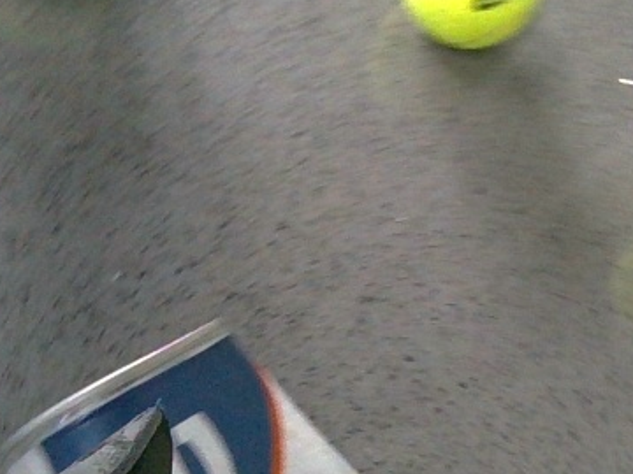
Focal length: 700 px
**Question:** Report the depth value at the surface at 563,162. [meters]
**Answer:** 0.361 m

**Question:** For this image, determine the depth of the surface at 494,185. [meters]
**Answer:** 0.345 m

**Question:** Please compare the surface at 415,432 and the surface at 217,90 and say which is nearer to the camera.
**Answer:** the surface at 415,432

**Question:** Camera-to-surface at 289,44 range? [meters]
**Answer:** 0.355 m

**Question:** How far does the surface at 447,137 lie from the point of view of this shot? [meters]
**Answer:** 0.352 m

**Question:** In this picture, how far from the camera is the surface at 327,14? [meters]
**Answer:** 0.369 m

